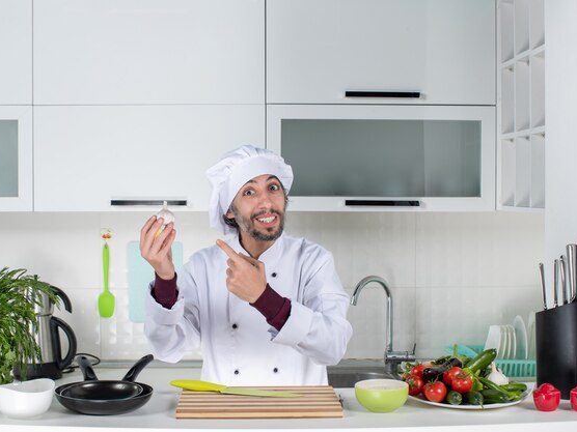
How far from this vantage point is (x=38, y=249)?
3.35 meters

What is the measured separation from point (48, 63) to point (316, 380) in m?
1.43

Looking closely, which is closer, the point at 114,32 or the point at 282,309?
the point at 282,309

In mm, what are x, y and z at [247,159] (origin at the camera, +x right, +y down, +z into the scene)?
(-115, -160, 2395)

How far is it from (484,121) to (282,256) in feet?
3.27

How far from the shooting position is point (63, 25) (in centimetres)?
295

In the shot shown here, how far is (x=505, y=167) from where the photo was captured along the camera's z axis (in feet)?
10.0

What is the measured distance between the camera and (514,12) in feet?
9.86

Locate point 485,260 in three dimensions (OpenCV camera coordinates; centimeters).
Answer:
(79, 18, 347)

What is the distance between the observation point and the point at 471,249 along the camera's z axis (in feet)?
11.3

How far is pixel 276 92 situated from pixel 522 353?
136cm

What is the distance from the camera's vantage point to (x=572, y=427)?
6.18ft

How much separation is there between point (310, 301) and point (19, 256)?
144cm

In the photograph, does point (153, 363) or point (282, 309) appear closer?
point (282, 309)

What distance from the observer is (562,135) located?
2475 millimetres

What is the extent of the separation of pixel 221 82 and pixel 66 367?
3.87 ft

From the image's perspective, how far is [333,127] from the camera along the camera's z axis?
3.05 meters

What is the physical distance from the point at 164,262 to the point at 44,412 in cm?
43

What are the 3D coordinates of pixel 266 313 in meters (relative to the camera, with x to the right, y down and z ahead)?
(-0.05, 0.23, 1.99)

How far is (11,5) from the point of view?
9.66ft

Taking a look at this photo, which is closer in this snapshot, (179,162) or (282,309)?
(282,309)
